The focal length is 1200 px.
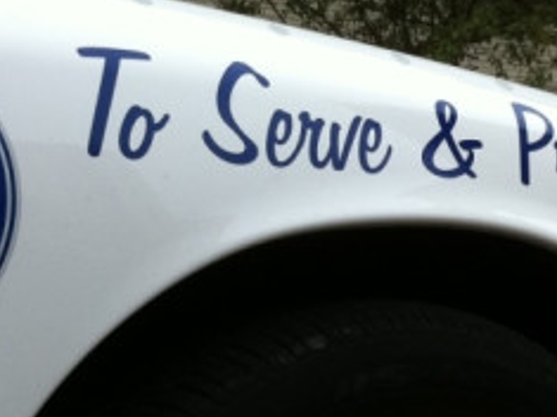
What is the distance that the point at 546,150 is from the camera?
76.0 inches

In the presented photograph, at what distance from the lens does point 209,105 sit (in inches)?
65.0

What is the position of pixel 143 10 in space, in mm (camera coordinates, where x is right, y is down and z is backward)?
(-187, -277, -1724)

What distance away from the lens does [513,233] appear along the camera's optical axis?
1.85 meters

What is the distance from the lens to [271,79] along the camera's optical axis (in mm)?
1725

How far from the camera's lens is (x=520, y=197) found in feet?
6.13

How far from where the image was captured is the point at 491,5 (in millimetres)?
10459

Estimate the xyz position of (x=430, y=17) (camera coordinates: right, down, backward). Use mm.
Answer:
(1417, -1776, -11187)

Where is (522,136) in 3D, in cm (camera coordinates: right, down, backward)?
(39, -12, -192)

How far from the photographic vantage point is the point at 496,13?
1035 cm

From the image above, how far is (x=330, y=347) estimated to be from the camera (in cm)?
167

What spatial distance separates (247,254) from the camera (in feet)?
5.65
